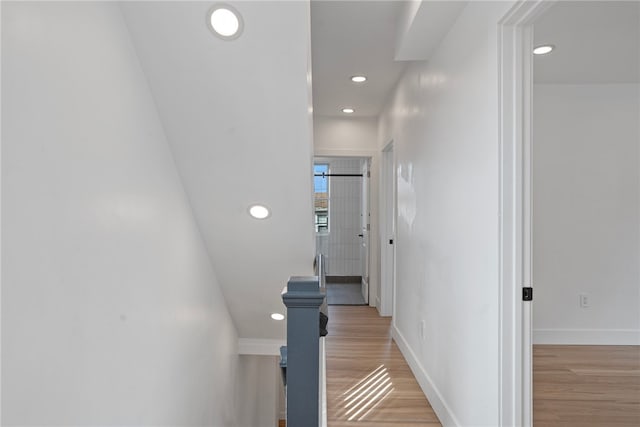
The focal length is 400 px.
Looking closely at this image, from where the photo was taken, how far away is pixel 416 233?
10.6 feet

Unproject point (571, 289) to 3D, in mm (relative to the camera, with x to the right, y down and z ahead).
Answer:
(2347, 709, 3777)

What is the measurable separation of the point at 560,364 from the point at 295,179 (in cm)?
279

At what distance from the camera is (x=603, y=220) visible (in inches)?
147

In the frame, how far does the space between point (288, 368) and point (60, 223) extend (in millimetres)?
807

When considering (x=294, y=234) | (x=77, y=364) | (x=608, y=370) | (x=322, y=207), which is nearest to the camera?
(x=77, y=364)

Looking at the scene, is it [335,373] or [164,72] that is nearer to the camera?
[164,72]

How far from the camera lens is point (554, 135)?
12.4 ft

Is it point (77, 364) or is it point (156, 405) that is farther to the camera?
point (156, 405)

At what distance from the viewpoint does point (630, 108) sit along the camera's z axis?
12.2ft

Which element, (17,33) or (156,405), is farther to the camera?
(156,405)

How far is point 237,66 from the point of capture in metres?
1.78

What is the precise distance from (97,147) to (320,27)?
1980 mm

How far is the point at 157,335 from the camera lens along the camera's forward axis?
1876mm

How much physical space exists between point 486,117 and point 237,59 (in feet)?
3.76

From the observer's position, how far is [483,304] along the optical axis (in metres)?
1.90

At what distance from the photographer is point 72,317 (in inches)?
48.9

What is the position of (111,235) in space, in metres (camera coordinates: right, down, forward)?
(-0.75, 0.08, 1.46)

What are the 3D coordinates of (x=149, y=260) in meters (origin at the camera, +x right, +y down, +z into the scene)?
(-0.75, 0.21, 1.79)

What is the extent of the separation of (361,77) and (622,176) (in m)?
2.59

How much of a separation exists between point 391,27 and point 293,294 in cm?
230

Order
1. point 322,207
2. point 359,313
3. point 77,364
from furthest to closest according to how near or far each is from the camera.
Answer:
point 322,207
point 359,313
point 77,364

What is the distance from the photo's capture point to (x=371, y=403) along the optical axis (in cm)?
277
